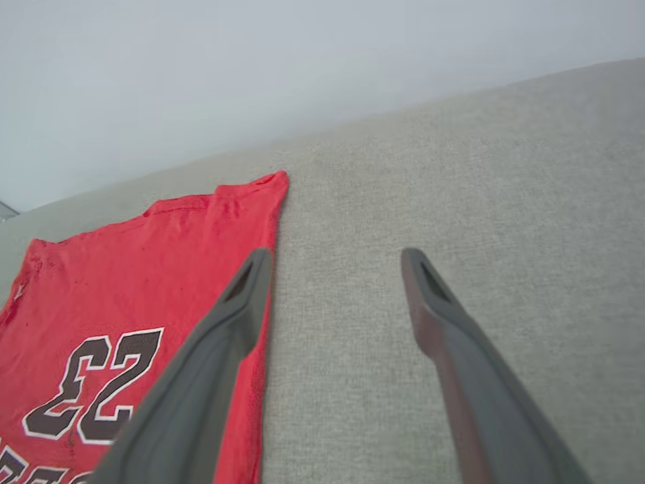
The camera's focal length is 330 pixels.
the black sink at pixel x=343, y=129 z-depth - not in view
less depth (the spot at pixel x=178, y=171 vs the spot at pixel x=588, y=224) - the spot at pixel x=588, y=224
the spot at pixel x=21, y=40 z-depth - 0.51 m
